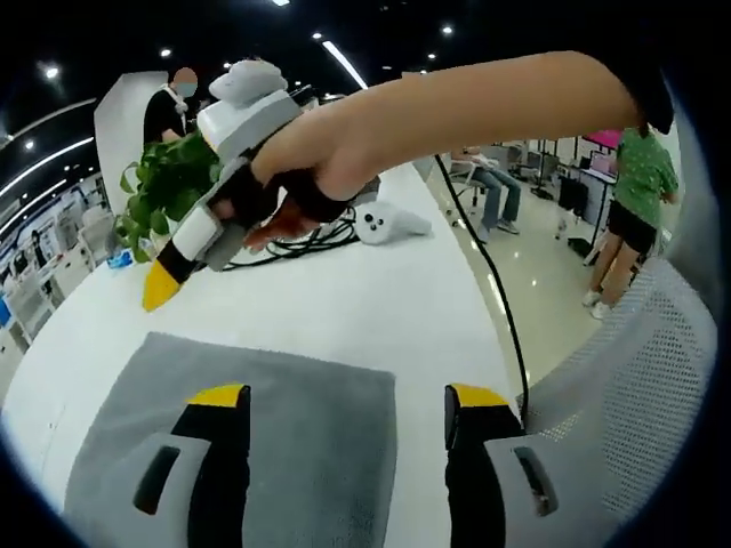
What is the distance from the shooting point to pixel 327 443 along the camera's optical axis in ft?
0.506

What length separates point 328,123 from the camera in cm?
11.1

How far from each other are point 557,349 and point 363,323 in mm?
1550

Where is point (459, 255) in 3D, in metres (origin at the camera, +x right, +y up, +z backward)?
(0.165, 0.037, -0.368)

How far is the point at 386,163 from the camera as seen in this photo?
0.419 feet

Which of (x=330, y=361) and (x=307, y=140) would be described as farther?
(x=330, y=361)

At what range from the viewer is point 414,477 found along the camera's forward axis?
12.6cm

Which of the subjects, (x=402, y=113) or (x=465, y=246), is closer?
(x=402, y=113)

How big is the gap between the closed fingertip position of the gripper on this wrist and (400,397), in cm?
8.9

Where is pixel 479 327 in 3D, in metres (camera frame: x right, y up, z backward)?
(0.135, -0.054, -0.242)

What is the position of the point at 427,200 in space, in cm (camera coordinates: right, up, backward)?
(18.7, 20.9, -61.0)

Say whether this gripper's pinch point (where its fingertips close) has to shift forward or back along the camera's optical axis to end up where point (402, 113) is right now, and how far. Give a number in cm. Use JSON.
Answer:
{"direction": "back", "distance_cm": 2.0}

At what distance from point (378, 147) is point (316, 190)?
55mm

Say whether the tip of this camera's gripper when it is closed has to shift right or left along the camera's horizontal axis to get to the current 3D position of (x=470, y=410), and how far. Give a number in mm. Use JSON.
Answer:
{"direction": "right", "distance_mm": 49}

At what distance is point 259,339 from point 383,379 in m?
0.142

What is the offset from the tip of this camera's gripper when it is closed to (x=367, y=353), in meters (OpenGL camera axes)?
(0.011, -0.023, -0.105)

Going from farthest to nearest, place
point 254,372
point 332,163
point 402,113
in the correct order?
point 254,372 > point 332,163 > point 402,113

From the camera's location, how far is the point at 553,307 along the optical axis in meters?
1.373

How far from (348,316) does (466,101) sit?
23.7 centimetres

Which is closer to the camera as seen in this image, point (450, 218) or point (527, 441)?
point (527, 441)

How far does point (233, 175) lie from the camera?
0.123 metres

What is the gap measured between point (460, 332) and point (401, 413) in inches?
4.42

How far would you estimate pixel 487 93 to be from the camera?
89 millimetres

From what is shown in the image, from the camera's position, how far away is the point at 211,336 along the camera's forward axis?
0.838ft

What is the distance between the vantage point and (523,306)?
144.1 cm

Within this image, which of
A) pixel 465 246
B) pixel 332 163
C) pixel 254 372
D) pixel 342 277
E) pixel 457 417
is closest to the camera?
pixel 457 417

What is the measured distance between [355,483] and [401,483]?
0.106 ft
